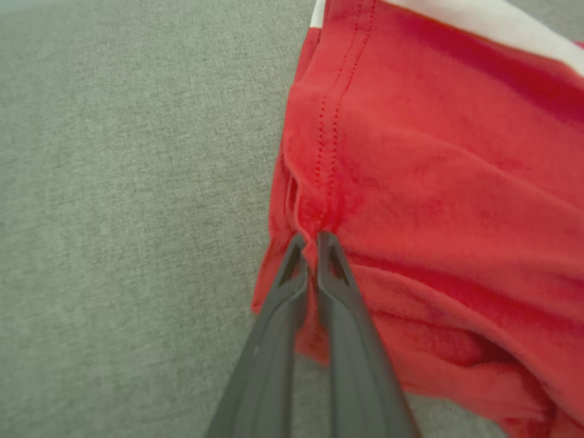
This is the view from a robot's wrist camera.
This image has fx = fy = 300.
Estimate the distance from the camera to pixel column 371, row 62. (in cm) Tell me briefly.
Depth: 11.2 centimeters.
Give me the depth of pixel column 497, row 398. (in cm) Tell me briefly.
Roughly 7.6 centimeters from the viewpoint.
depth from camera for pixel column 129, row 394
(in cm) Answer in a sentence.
I'd estimate 8.4 centimeters.
